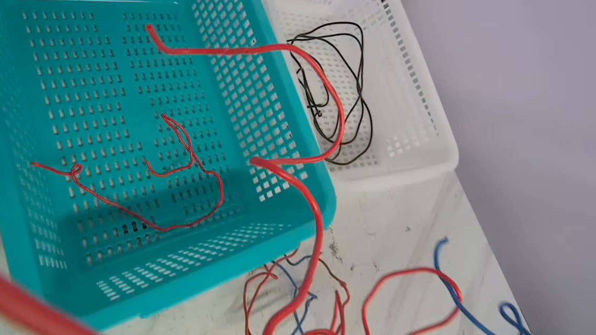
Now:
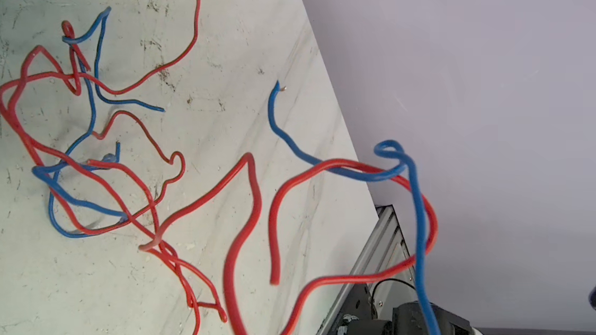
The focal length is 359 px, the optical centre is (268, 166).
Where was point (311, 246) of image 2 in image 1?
out of view
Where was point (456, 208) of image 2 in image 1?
out of view
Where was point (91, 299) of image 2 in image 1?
out of view
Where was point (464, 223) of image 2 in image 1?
out of view
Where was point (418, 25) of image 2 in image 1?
[572, 170]
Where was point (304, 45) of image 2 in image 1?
[448, 192]
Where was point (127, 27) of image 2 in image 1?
hidden
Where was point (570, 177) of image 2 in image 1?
out of view
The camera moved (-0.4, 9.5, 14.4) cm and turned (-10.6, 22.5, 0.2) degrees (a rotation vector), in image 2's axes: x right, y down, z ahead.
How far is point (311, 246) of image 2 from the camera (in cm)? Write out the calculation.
In image 1: out of view, so can't triangulate
Depth ≈ 46.8 cm
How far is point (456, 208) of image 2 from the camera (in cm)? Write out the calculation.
In image 1: out of view, so can't triangulate
Depth ≈ 65.3 cm
